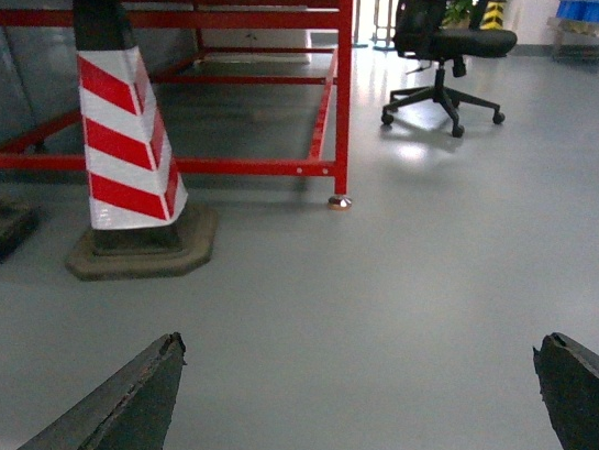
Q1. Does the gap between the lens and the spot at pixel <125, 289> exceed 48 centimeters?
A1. yes

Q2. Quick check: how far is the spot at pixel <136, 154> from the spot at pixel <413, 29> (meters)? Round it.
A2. about 1.56 meters

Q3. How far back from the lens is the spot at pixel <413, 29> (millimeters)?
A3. about 2087 millimeters

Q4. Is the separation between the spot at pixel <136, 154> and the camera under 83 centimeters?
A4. no

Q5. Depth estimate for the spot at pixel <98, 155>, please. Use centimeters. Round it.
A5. about 108 centimeters

